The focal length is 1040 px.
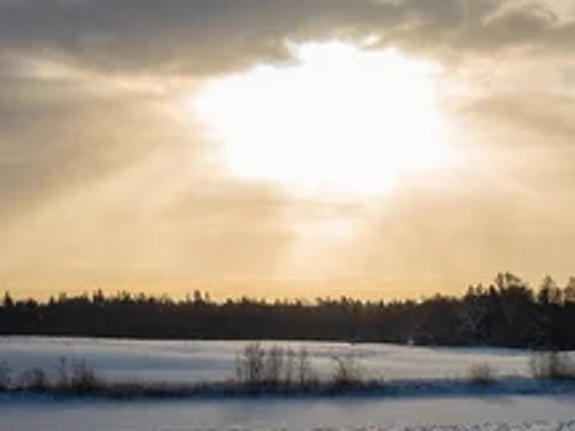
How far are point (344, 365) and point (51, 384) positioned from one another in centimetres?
1243

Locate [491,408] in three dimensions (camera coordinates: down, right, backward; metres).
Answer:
(7.18, 7.55, -37.63)

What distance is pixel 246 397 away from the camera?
4294cm

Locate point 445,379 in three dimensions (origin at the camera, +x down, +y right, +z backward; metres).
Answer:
(7.85, 7.57, -48.79)

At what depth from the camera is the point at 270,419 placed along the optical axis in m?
33.3

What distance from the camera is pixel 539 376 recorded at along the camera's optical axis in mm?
49343

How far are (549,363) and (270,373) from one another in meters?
15.1

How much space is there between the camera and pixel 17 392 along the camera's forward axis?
4303 cm

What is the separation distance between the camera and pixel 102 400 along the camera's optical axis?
138ft

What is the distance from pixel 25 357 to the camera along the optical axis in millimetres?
72542

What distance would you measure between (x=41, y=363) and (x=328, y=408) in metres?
35.1

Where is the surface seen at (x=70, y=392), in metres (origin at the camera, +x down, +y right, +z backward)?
(7.28, -8.71, -43.15)

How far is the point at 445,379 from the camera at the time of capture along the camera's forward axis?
4879cm

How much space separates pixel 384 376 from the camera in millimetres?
52614

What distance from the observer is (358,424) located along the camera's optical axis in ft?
100
